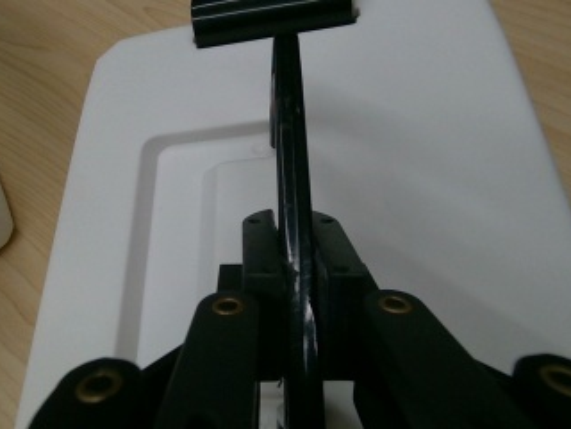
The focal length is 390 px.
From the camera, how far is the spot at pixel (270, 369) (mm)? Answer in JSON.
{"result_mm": 76}

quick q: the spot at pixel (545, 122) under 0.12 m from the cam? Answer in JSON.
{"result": false}

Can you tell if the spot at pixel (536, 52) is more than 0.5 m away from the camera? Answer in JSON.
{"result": false}

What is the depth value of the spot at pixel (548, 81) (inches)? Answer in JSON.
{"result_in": 8.0}

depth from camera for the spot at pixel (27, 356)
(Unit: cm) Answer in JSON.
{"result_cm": 18.1}

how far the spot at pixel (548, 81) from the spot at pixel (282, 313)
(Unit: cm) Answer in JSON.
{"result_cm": 20.2}

